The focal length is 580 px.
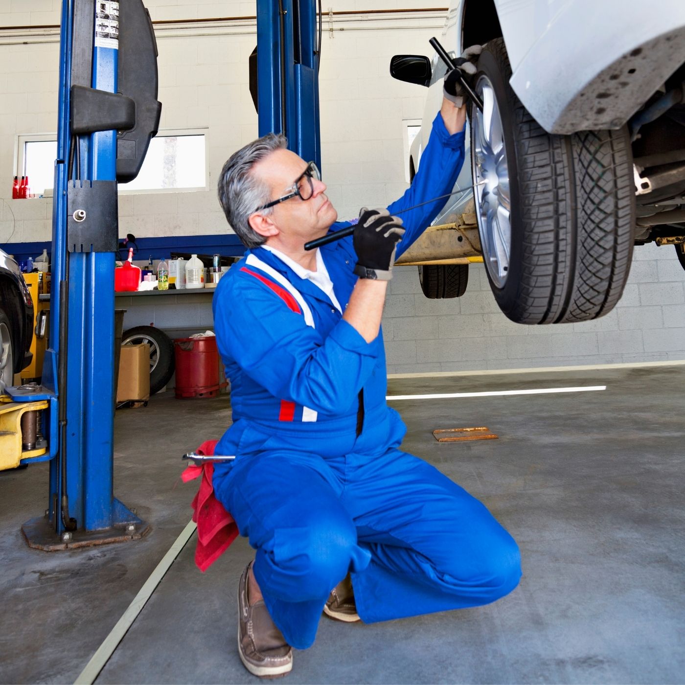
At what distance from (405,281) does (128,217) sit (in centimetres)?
281

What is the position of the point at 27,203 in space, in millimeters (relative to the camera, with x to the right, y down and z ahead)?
(-3084, -1364, 5672)

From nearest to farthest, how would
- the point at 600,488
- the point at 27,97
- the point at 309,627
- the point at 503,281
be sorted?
the point at 309,627 < the point at 503,281 < the point at 600,488 < the point at 27,97

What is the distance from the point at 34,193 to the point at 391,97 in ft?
12.1

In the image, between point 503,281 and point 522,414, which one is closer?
point 503,281

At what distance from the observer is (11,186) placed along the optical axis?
18.8ft

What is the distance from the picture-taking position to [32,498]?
2195mm

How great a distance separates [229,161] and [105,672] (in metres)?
1.04

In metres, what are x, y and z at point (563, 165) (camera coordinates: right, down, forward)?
(0.41, -0.33, 1.08)

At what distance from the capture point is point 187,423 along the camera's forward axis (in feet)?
11.9

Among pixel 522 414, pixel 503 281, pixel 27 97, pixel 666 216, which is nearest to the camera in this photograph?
pixel 503 281

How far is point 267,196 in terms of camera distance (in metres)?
1.21

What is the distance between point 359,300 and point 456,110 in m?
0.66

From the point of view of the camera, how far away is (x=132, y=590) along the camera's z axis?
141cm

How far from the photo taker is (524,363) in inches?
227

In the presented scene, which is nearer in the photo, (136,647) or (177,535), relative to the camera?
(136,647)

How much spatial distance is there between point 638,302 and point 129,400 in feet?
15.8

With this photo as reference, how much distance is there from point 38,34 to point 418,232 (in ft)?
19.9

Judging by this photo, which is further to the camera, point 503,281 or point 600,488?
point 600,488

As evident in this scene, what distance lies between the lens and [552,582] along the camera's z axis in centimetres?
135

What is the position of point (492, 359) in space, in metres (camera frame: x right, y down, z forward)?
(1.49, 0.17, 5.74)

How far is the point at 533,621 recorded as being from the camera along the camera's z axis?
1.19 meters

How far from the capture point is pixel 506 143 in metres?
1.13
